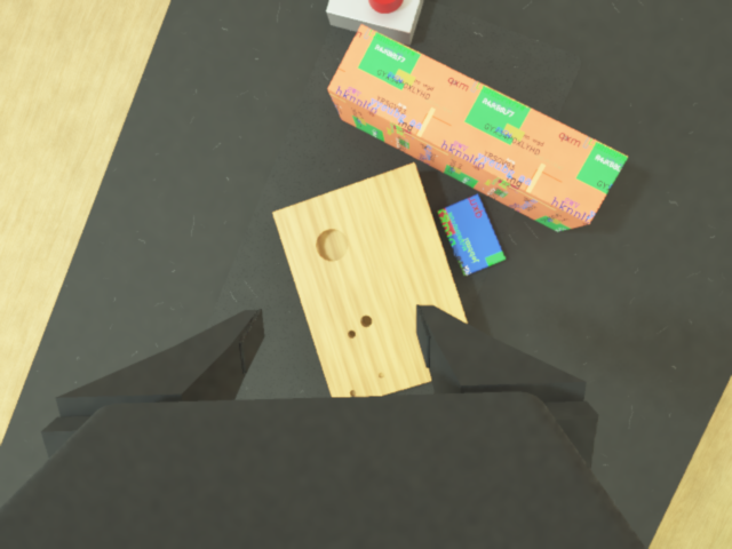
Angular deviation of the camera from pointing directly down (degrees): 6 degrees
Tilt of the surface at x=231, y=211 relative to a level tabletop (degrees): 0 degrees
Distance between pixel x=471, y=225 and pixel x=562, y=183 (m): 0.094 metres
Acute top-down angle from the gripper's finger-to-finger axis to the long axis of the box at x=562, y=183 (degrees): 30 degrees
